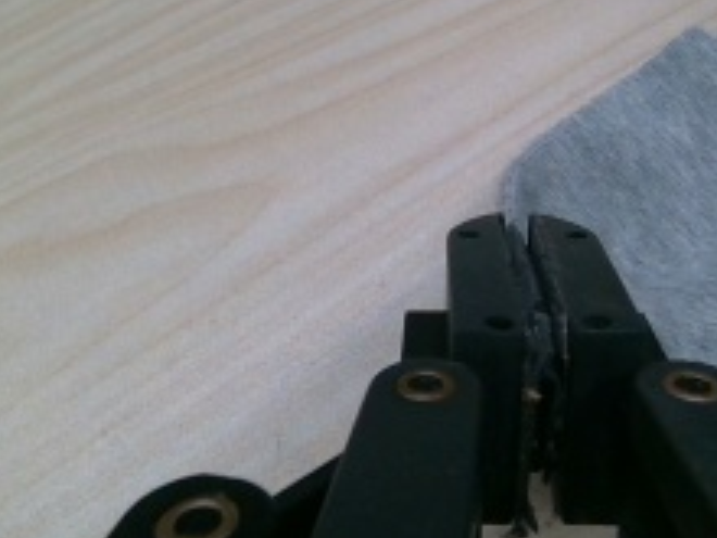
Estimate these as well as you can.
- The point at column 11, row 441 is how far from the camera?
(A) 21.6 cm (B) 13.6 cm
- (B)
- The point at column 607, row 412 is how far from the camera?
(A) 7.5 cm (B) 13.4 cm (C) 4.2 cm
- (A)
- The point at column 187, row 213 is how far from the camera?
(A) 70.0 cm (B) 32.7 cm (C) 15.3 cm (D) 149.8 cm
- (C)
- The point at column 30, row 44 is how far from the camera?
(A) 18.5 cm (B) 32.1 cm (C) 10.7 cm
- (A)
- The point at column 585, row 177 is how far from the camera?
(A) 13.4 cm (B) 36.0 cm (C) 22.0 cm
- (A)
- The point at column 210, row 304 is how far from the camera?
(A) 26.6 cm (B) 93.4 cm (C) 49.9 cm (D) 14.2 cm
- (D)
